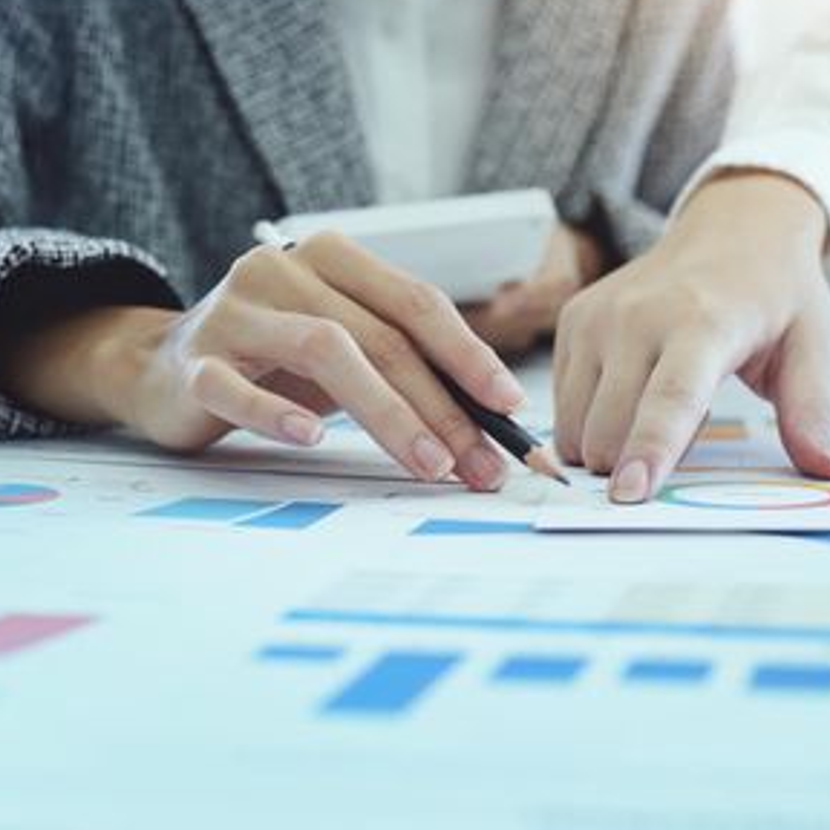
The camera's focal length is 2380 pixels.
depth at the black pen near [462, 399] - 83.1 centimetres
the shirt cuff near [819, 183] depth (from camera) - 102.9 centimetres
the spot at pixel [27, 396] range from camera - 92.9 centimetres
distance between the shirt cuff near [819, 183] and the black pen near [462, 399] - 25.6 centimetres
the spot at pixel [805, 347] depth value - 89.0 centimetres
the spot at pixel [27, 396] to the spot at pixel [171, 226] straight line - 28.1 centimetres
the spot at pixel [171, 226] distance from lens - 119.9 centimetres
